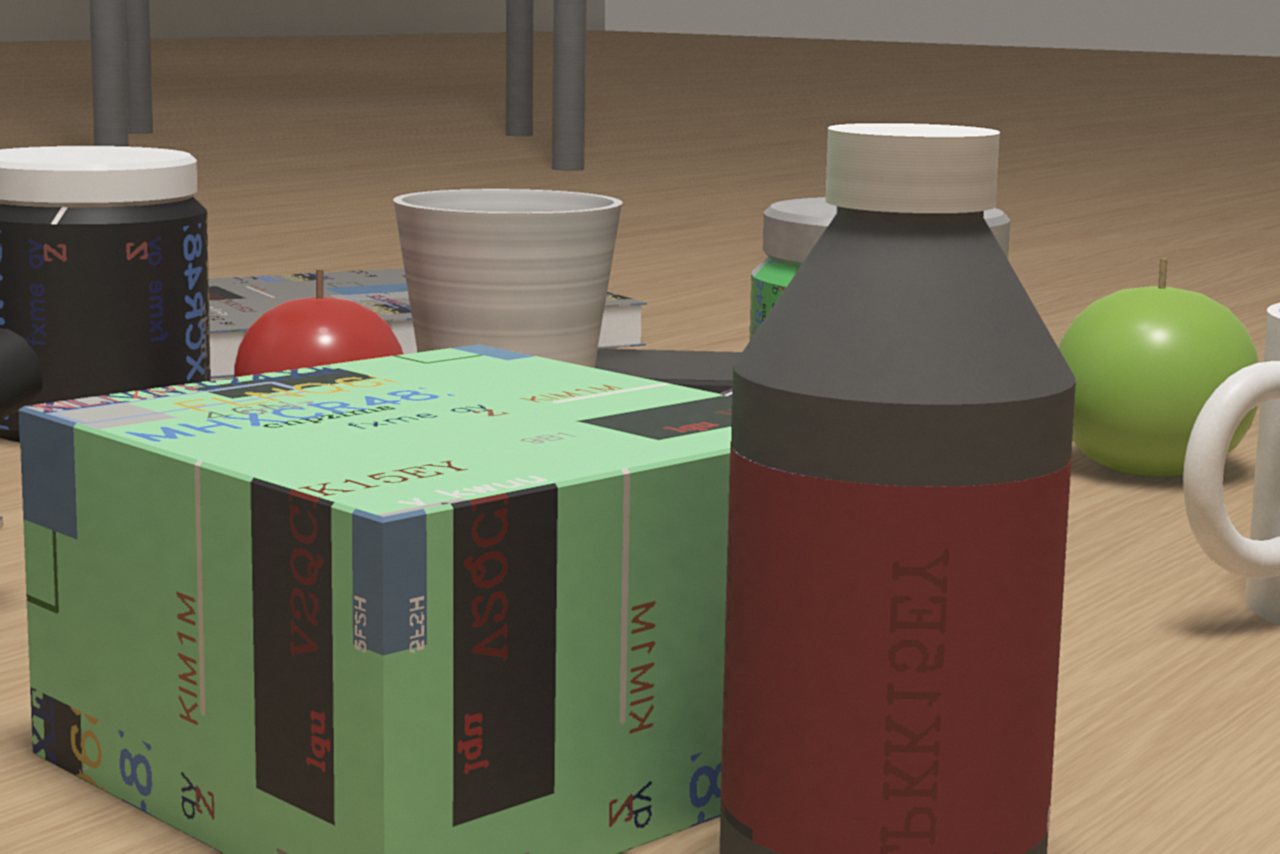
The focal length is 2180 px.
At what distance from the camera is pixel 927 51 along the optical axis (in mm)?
4908

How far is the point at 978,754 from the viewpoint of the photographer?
0.38 metres

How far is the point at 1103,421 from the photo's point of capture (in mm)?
730

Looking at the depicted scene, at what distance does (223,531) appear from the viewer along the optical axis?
404mm

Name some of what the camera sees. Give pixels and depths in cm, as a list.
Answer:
- cup [508,269]: 77.1 cm
- bottle [897,525]: 36.7 cm

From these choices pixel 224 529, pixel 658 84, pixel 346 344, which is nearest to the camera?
pixel 224 529

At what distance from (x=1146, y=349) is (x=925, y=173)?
1.215 feet

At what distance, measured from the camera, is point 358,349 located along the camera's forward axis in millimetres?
735

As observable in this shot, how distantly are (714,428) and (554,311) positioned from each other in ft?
1.12

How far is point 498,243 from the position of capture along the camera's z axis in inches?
30.23

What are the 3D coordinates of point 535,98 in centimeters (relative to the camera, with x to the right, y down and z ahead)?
(-13.7, -43.2, 286.6)

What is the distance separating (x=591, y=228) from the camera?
0.78m

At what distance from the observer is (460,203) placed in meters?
0.84

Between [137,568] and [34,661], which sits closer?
[137,568]

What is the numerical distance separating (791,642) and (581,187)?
1.35 meters

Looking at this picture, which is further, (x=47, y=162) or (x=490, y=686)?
(x=47, y=162)

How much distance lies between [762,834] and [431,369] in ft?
0.52

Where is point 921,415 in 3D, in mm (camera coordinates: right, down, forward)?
(47, -2, 363)
